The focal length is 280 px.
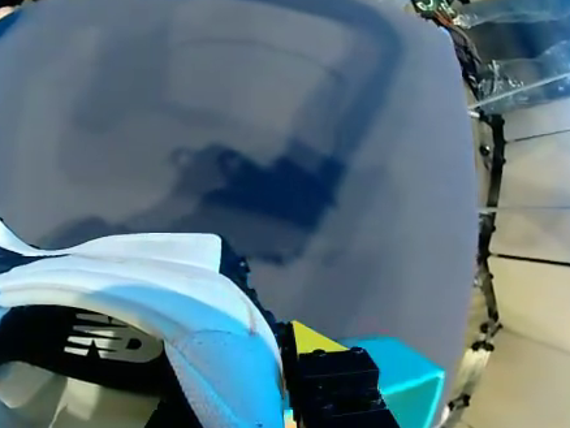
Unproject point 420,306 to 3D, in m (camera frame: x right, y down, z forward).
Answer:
(0.245, 0.164, 0.431)

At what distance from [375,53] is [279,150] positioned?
0.888ft

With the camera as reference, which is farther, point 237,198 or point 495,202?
point 495,202

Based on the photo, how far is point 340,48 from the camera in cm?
40.0

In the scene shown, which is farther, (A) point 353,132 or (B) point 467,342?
(B) point 467,342

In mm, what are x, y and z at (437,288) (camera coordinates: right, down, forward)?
(285, 136, 442)

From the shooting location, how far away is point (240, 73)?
35.9cm

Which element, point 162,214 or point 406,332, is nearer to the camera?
point 162,214

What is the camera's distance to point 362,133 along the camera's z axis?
0.406 meters

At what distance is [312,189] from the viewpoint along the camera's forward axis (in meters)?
0.384

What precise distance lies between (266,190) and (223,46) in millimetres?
232

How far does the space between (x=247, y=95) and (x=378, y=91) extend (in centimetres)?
22.1

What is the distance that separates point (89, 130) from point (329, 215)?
37.0 cm

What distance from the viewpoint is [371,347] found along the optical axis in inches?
14.35

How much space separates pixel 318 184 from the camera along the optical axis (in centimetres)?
38.5

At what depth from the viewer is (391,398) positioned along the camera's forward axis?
25.9 centimetres

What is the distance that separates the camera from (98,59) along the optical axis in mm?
303

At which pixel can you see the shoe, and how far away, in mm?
(93, 305), 68 mm
